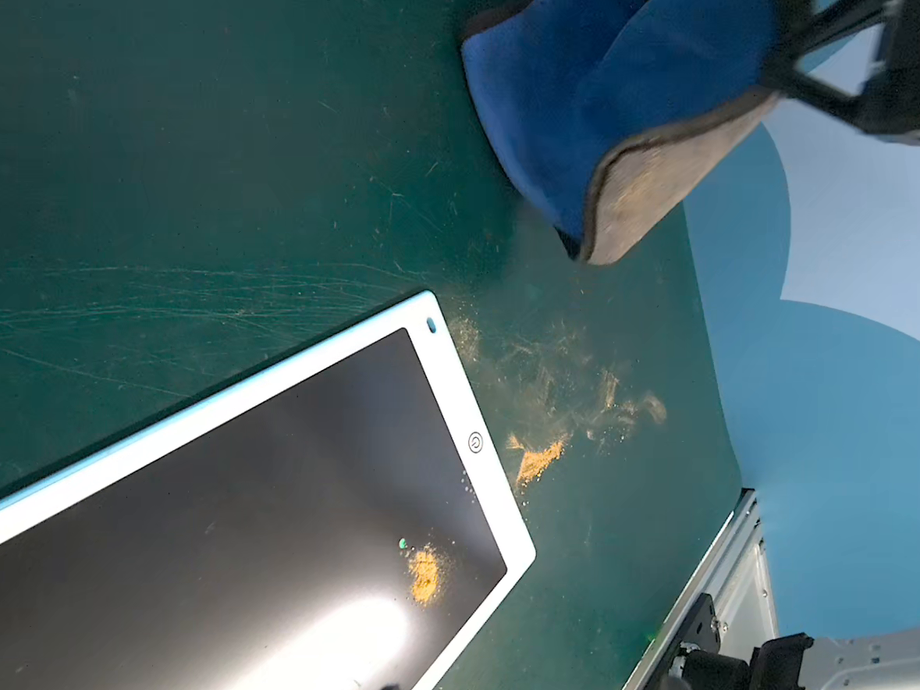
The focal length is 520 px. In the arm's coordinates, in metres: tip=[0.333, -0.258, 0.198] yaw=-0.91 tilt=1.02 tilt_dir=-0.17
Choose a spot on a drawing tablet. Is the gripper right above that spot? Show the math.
Drawing tablet: pixel (133, 646)
Spot straight below the gripper: (188, 563)
Error right in the image ~ -0.015 m
Error up in the image ~ -0.026 m
Image right, in the arm's axes = (cos(yaw), sin(yaw)) = (cos(-0.91), sin(-0.91)) = (0.614, -0.790)
Image up, in the arm's axes = (-sin(yaw), cos(yaw)) = (0.790, 0.614)
Move = error right * image right + error up * image up = -0.015 * (0.614, -0.790) + (-0.026) * (0.790, 0.614) = (-0.030, -0.004) m
Goal = tip + move = (0.333, -0.258) + (-0.030, -0.004) = (0.303, -0.262) m
Length of the move = sqrt((-0.030)**2 + (-0.004)**2) = 0.030 m
Lined up (within 0.02 m)? 0.030 >= 0.02, so no
